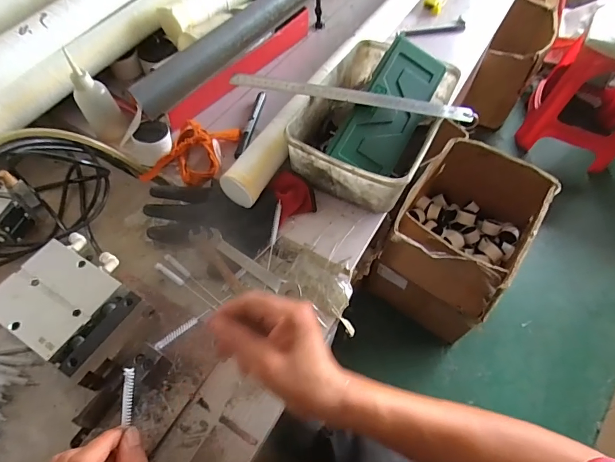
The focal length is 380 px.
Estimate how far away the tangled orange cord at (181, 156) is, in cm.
53.5
